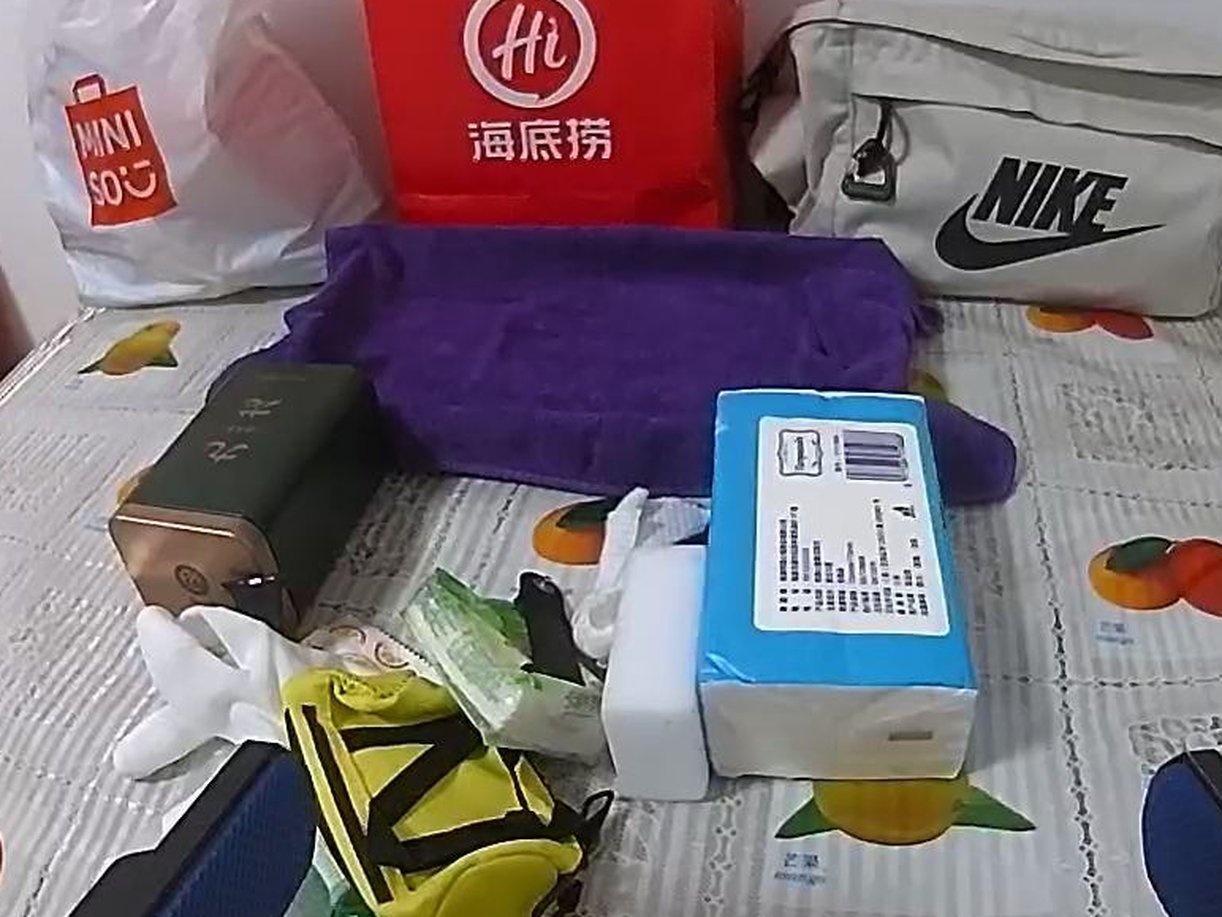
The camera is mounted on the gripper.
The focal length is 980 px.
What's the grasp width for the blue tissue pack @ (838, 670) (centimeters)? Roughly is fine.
9 cm

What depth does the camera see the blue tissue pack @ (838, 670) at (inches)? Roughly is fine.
12 in

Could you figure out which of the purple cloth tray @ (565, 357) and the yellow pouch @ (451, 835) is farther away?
The purple cloth tray

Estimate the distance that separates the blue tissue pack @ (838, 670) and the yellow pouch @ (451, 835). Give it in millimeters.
130 mm

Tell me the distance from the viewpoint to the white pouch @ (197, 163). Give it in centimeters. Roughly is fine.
52 cm

